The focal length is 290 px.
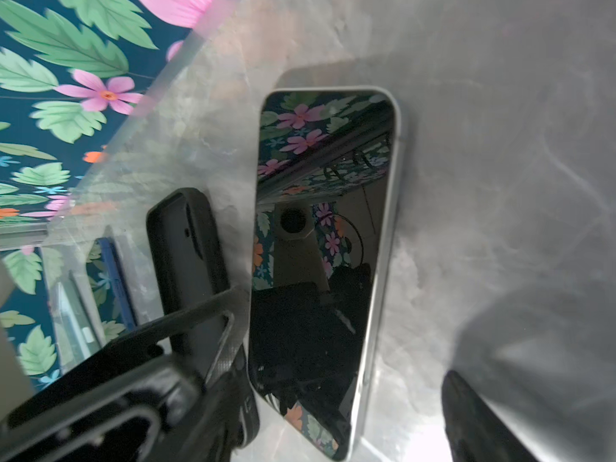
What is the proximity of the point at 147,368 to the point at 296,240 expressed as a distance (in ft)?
0.21

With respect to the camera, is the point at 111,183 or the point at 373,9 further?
the point at 111,183

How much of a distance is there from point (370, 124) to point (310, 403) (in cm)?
11.2

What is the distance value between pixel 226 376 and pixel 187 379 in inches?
0.78

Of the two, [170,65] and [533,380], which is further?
[170,65]

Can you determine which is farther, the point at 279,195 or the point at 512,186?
the point at 279,195

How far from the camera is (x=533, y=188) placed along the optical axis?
0.244 feet

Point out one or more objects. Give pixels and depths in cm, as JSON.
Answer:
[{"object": "phone", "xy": [321, 249], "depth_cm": 11.6}]

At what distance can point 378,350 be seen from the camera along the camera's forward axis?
114mm

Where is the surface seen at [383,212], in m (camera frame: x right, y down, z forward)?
(0.028, -0.006, 0.100)

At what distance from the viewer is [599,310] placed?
0.222 feet

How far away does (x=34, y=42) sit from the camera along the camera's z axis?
20.1 centimetres

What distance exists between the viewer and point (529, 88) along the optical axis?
2.85 inches

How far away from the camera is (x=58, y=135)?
0.30 meters

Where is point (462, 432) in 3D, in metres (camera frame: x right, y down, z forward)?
(0.042, 0.051, 0.075)

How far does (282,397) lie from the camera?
0.14 m

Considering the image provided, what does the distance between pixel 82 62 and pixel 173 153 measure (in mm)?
97

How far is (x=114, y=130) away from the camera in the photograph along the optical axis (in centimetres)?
30.7
